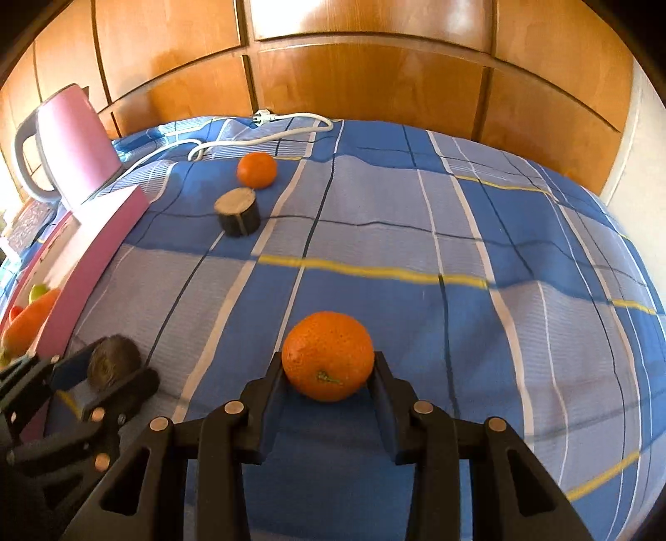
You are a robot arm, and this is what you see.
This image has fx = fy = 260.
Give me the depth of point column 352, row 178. 22.9cm
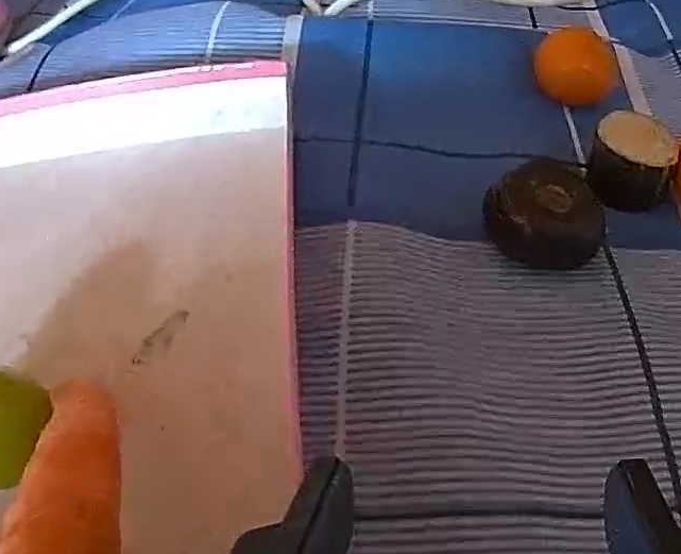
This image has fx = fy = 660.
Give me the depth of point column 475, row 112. 27.4cm
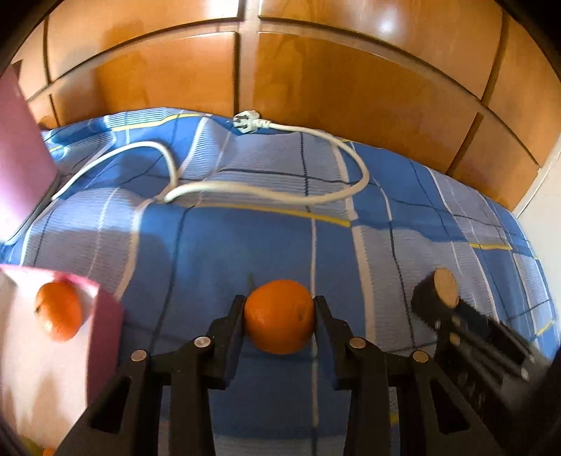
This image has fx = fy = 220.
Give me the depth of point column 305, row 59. 18.9cm
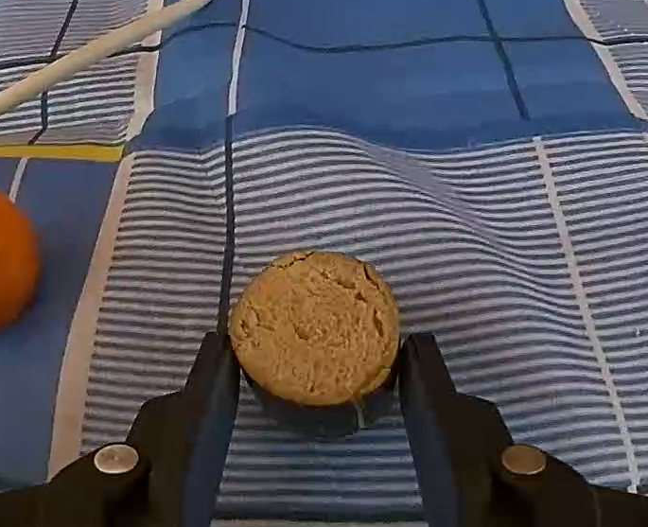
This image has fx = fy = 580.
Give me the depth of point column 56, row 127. 18.1cm
